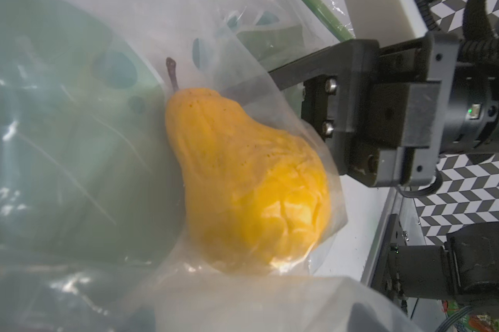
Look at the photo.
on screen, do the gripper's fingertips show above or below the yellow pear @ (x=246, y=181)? Below
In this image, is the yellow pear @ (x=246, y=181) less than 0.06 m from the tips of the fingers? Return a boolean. True
